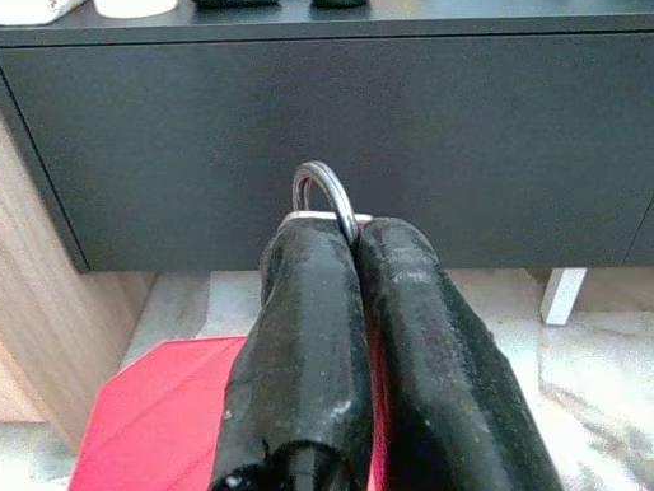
1. How far back from the lens is the surface at [647, 363]? Roughly is fine. Don't use digits.
eighty-five centimetres
2. What's the camera depth reading for the surface at [124, 435]? Roughly is fine. Don't use digits.
twenty-nine centimetres
3. Compute the depth of the surface at [622, 448] in camera coordinates. Roughly is fine. Don't use digits.
seventy-four centimetres
4. Is the surface at [3, 115] less than 80 centimetres from the camera?
yes
